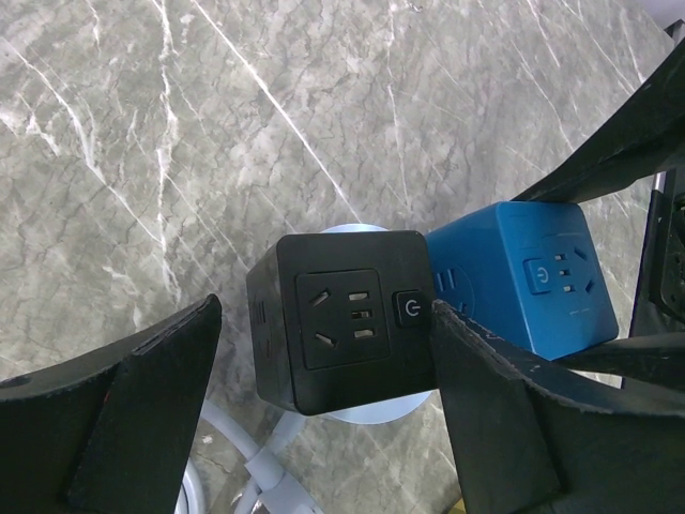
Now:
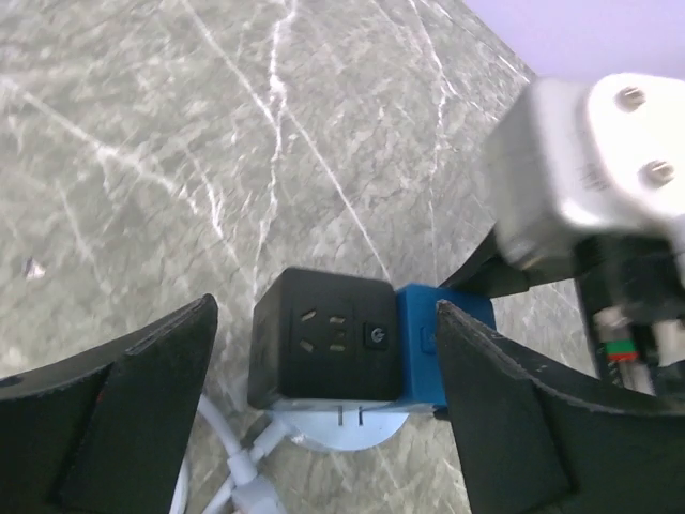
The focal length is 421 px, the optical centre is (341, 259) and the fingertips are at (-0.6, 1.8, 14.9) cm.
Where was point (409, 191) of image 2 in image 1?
[360, 75]
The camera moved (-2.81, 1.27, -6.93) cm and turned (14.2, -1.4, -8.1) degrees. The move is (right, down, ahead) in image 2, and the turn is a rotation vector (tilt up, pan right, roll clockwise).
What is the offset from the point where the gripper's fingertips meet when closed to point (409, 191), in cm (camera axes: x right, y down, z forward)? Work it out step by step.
Match in image 1: (360, 75)
Lens distortion: small
Corrected for the turn = (360, 75) rotated by (-14.2, 1.4, 8.1) degrees = (386, 193)
Shift in x = 386 - 409 = -23 px
Pixels from centre = 386 - 341 = 45 px
Depth = (focal length * move right - pixels from centre * move ahead) / shift = (421 * (-2.81) - 45 * (-6.93)) / (-23) = (-1183.01 - (-311.85)) / (-23) = -871.16 / (-23) = 37.9 cm
Right of the camera = (x - centre x) * depth / focal length = (409 - 341) * 37.9 / 421 = 6.1 cm
Down from the camera = (y - centre y) * depth / focal length = (191 - 259) * 37.9 / 421 = -6.1 cm
From the fingertips = (right, down, depth) - fingertips = (6.1, -6.1, 37.9) - (-0.6, 1.8, 14.9) = (6.7, -7.9, 23.0) cm
Between the fingers? no
